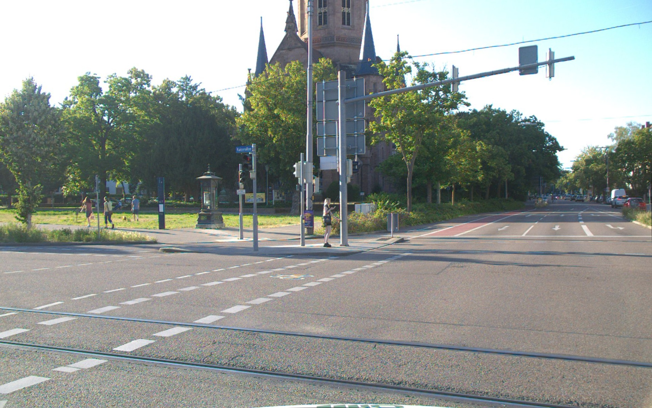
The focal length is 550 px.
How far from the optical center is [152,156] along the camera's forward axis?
61.6 metres

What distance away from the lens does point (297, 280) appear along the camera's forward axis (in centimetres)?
1118

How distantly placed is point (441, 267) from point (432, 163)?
3716 centimetres

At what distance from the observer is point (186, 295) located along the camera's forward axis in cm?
922

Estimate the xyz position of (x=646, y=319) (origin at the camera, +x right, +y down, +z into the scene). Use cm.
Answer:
(411, 148, 716)

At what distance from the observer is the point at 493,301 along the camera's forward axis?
8.62 metres

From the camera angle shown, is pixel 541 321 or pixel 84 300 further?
pixel 84 300

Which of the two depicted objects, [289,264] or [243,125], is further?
[243,125]

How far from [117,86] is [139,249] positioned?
55367mm

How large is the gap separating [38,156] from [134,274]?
1690 centimetres

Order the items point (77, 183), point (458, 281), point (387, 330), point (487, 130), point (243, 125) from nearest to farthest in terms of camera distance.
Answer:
point (387, 330) → point (458, 281) → point (243, 125) → point (487, 130) → point (77, 183)

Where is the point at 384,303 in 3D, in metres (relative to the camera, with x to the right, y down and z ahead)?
(0.82, 1.51, 8.49)

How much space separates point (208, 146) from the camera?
62.8 m

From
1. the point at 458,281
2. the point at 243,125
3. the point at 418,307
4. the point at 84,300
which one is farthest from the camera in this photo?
the point at 243,125

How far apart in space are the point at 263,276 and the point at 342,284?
6.85 feet

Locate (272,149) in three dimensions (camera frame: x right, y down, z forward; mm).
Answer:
(-5594, -4703, 52357)

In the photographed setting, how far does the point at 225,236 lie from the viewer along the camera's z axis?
27.8 m

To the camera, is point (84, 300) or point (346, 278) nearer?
point (84, 300)

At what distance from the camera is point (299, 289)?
9890mm

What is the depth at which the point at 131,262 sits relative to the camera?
1516cm

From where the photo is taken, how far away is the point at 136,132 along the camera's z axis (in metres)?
69.9

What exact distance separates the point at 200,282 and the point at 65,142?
20.2 m

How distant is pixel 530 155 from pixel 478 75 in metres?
56.2
